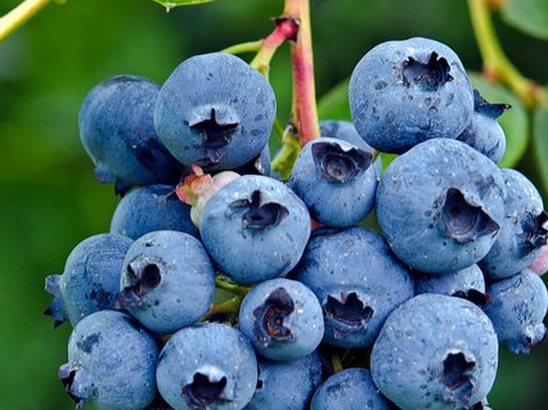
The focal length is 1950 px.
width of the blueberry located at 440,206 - 16 millimetres
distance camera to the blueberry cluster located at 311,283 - 234 millimetres
